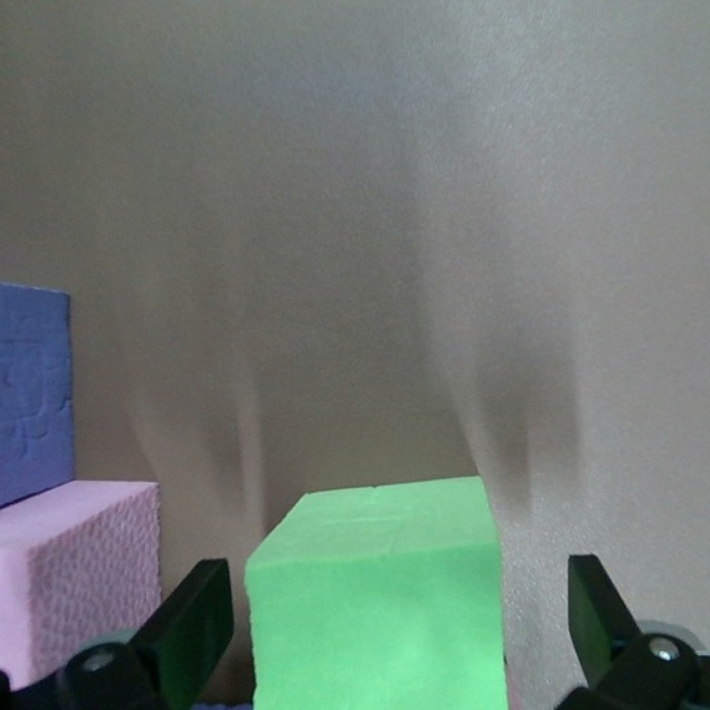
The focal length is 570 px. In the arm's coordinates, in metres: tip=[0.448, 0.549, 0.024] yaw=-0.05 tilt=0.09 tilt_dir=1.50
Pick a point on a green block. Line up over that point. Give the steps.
Green block: at (373, 585)
Where the gripper would land: (400, 565)
Offset right in the image ≈ -0.003 m
Offset up in the image ≈ 0.013 m, after correcting for the viewing angle (in raw pixels, the point is below the landing spot)
Image right, in the arm's axes = (cos(yaw), sin(yaw)) = (cos(-0.05), sin(-0.05)) = (0.999, -0.050)
Image up, in the arm's axes = (-sin(yaw), cos(yaw)) = (0.050, 0.999)
Move = offset right × image right + offset up × image up = -0.003 × (0.999, -0.050) + 0.013 × (0.050, 0.999) = (-0.002, 0.013) m
Target = tip + move = (0.448, 0.549) + (-0.002, 0.013) = (0.446, 0.562) m
Length of the move = √((-0.002)² + 0.013²) = 0.013 m
Lined up already (within 0.02 m)? 0.013 < 0.02, so yes
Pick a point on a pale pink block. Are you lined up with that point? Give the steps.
Pale pink block: at (61, 562)
Where the gripper would land: (400, 565)
Offset right in the image ≈ -0.081 m
Offset up in the image ≈ 0.012 m
Image right, in the arm's axes = (cos(yaw), sin(yaw)) = (cos(-0.05), sin(-0.05)) = (0.999, -0.050)
Image up, in the arm's axes = (-sin(yaw), cos(yaw)) = (0.050, 0.999)
Move = offset right × image right + offset up × image up = -0.081 × (0.999, -0.050) + 0.012 × (0.050, 0.999) = (-0.080, 0.016) m
Target = tip + move = (0.448, 0.549) + (-0.080, 0.016) = (0.368, 0.565) m
Length of the move = √((-0.080)² + 0.016²) = 0.082 m
Lined up (within 0.02 m)? 0.082 ≥ 0.02, so no
